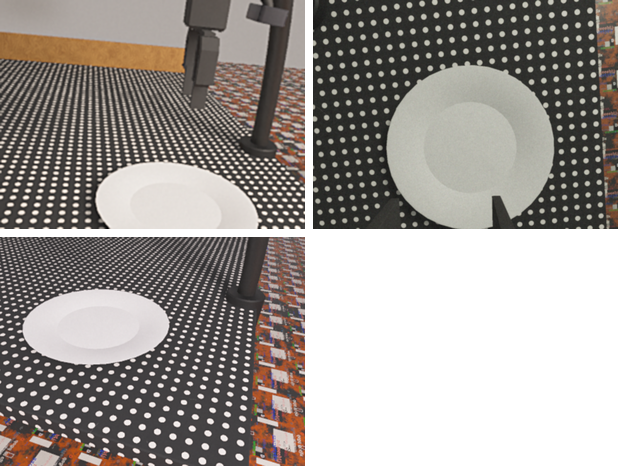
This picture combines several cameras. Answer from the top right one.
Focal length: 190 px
Input: Work out how far the spot at pixel 315,68 is from the plate located at 469,146. Give it in millimetres. Just the number.
Output: 283
Input: The spot at pixel 409,150 to the spot at pixel 342,141, how far (millimetres)? Just the number.
Output: 118
Input: please estimate depth for the plate located at 469,146
Give it in millimetres. Just the number.
Output: 318
Input: How far away does the spot at pixel 315,68 sit from the point where this was shot (millimetres)? Just the number.
Output: 312
Input: How far does the spot at pixel 409,150 lie from the point of view of this shot (millimetres)? Just the number.
Output: 312
